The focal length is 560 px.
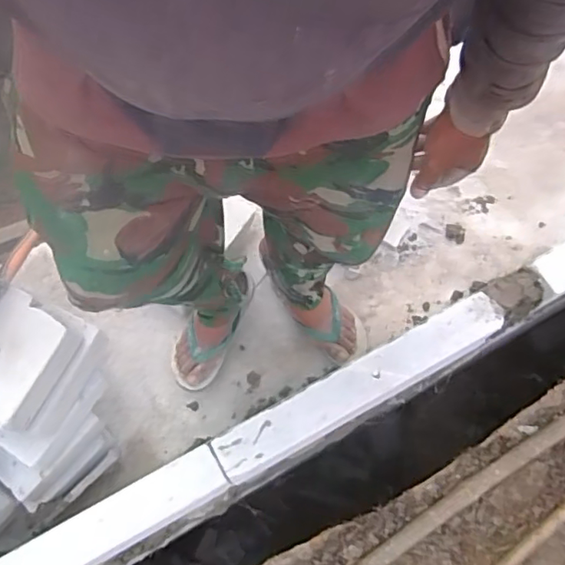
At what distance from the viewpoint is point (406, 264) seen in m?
1.35

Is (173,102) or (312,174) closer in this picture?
(173,102)

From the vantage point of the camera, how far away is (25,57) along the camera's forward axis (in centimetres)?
53.0

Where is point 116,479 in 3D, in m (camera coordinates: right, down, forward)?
(-0.350, 0.413, 1.151)

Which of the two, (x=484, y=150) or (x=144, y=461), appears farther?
(x=144, y=461)

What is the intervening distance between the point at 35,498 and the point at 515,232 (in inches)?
48.19

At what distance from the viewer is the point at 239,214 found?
1.30 metres

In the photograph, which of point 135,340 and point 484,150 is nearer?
point 484,150

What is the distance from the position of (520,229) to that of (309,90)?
1182mm

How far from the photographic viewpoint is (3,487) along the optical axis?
3.294 ft

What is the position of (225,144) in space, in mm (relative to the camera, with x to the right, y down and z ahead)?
(-50, -118, 484)

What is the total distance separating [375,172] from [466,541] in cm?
133.5

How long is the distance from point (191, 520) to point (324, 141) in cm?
85.5

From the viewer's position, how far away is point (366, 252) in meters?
0.81

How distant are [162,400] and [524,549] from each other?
43.35 inches

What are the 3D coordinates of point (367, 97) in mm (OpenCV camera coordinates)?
(76, -169, 524)

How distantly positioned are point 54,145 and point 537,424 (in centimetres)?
160.6

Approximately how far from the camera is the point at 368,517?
1592 mm

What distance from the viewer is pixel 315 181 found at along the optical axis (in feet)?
2.17

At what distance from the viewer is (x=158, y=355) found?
4.134ft

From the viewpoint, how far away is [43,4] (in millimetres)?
290

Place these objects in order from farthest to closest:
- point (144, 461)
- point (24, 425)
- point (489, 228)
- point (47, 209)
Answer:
point (489, 228)
point (144, 461)
point (24, 425)
point (47, 209)

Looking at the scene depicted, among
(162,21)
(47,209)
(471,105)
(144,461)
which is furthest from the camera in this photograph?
(144,461)
